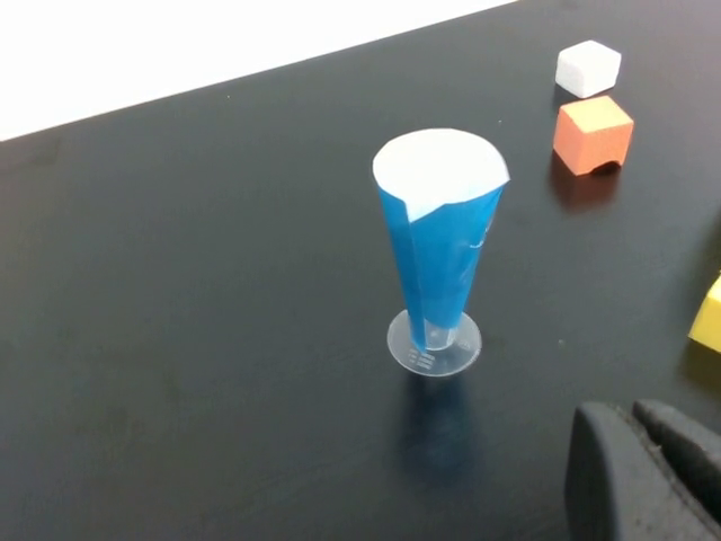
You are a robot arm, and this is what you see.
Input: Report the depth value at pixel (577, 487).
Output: 0.112 m
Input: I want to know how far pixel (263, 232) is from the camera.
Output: 0.472 m
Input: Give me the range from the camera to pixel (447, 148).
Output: 0.324 m
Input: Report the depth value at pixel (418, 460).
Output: 0.345 m
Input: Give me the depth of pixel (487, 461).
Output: 0.343 m
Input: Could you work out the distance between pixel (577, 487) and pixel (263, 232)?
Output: 0.380 m
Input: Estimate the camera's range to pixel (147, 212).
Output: 0.492 m
